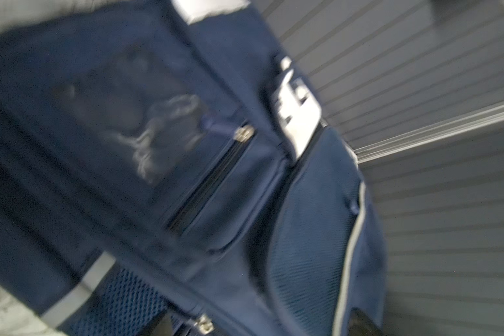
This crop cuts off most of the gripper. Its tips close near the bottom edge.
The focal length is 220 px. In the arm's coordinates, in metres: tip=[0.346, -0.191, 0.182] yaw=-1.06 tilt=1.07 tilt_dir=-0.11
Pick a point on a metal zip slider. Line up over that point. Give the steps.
Metal zip slider: at (243, 132)
Where the gripper would land: (173, 308)
Gap right in the image ≈ 0.035 m
Gap up in the image ≈ 0.127 m
Image right, in the arm's axes = (cos(yaw), sin(yaw)) = (cos(-1.06), sin(-1.06)) = (0.489, -0.872)
Image up, in the arm's axes = (-sin(yaw), cos(yaw)) = (0.872, 0.489)
Move = gap right × image right + gap up × image up = 0.035 × (0.489, -0.872) + 0.127 × (0.872, 0.489) = (0.128, 0.032) m
Goal = tip + move = (0.346, -0.191) + (0.128, 0.032) = (0.474, -0.159) m
Length of the move = √(0.128² + 0.032²) = 0.132 m
Lined up to begin with (within 0.02 m)? 0.132 ≥ 0.02, so no
